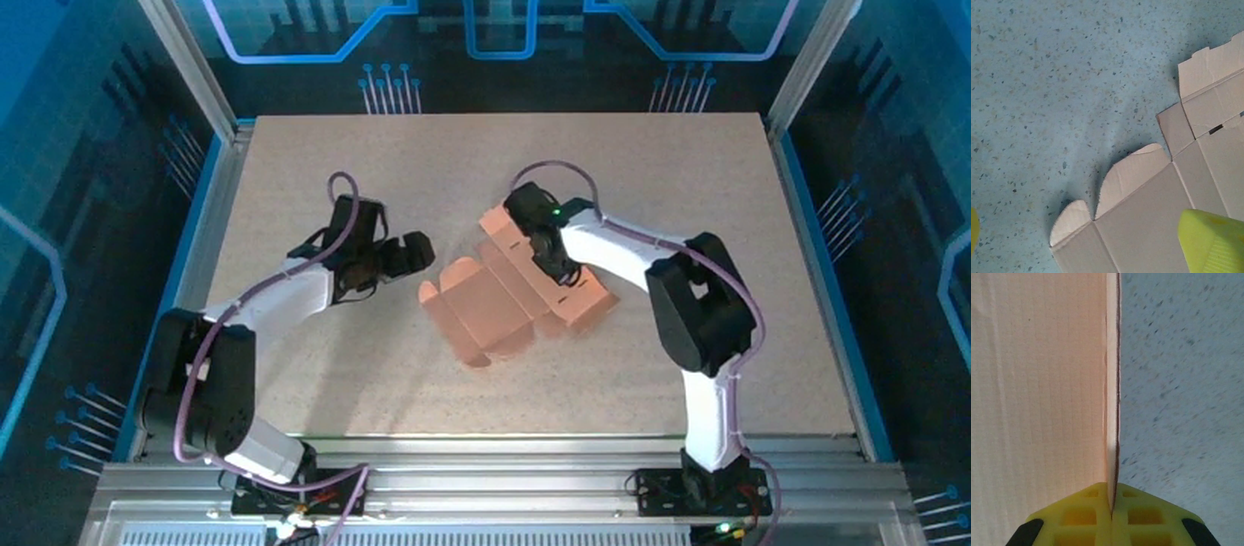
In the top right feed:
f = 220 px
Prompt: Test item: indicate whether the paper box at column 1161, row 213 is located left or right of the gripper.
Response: Right.

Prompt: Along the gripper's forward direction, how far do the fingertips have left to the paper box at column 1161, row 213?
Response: 9.1 cm.

